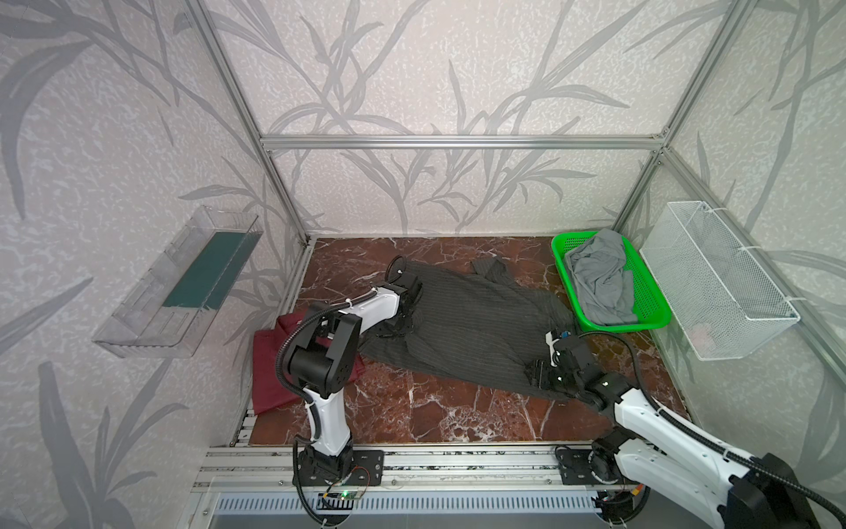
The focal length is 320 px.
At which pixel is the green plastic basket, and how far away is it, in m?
(653, 309), 0.971 m
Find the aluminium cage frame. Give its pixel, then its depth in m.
(267, 144), 0.964 m
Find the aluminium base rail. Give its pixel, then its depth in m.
(215, 468), 0.771 m
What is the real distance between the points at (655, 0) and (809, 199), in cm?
53.3
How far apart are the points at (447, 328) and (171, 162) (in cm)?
77.4
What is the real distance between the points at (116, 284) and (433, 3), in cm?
85.1
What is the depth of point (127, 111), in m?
0.588
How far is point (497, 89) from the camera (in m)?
0.885
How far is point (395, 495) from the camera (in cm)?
73.1
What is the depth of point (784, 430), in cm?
66.0
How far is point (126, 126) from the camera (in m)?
0.585
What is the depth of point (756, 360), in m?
0.714
